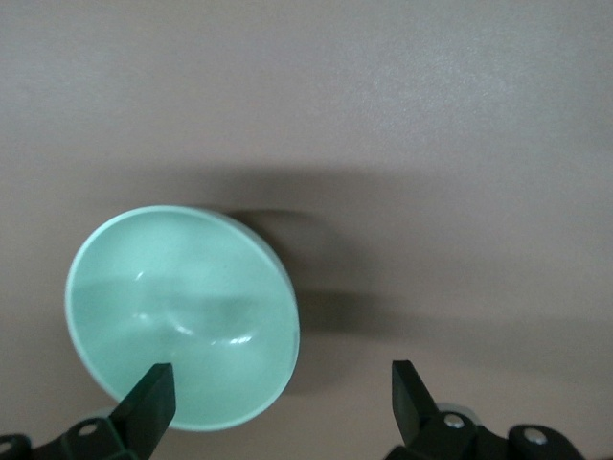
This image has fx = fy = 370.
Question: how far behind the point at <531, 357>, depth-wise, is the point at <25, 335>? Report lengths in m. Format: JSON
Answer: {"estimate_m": 0.054}

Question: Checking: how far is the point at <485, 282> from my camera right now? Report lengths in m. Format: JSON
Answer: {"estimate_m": 0.225}

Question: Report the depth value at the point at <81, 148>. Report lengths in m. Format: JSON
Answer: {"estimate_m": 0.242}

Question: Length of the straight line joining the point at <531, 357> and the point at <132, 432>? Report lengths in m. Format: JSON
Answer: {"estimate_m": 0.230}

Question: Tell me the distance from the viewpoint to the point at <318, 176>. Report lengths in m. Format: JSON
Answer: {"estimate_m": 0.224}

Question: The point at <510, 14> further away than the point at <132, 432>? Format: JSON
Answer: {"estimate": true}

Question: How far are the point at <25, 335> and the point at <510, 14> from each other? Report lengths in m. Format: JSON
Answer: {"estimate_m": 0.391}

